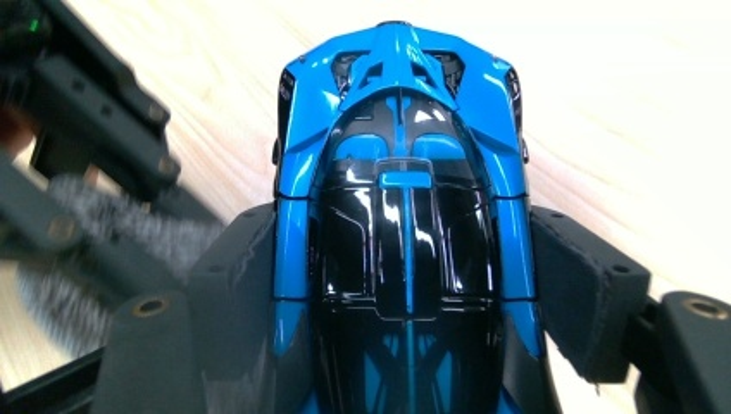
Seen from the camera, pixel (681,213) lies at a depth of 187 millimetres.
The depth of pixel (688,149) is 205 millimetres.
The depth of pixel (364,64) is 95 millimetres.
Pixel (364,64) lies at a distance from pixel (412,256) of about 50 millimetres.
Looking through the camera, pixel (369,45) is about 98 millimetres away.
